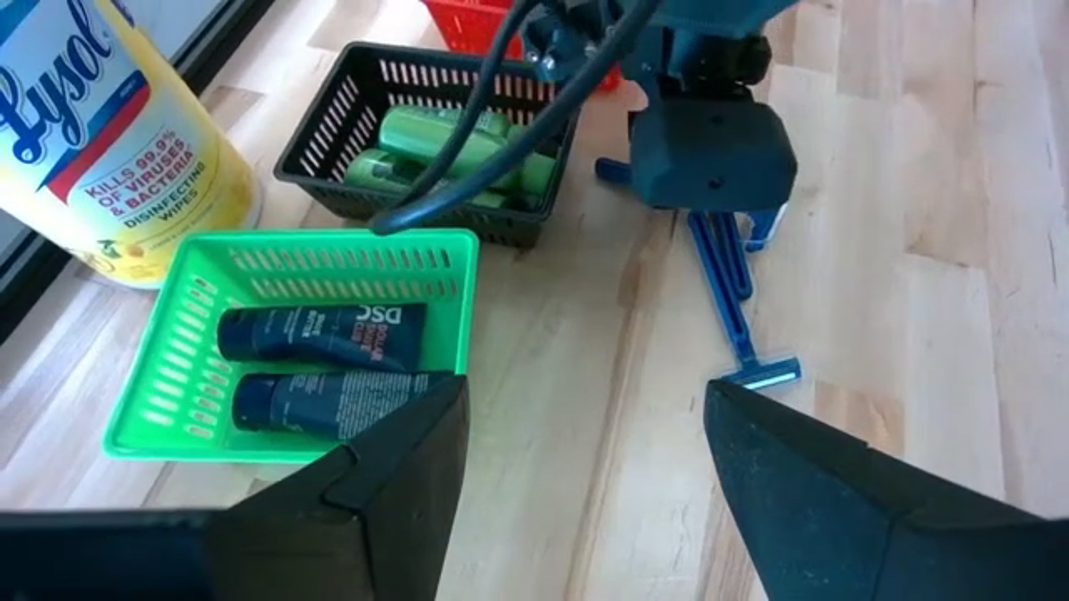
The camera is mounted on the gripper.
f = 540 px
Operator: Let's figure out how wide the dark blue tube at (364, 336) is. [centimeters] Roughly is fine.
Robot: 3
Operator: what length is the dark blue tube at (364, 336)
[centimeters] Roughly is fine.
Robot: 10
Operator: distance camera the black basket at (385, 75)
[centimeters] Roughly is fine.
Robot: 35
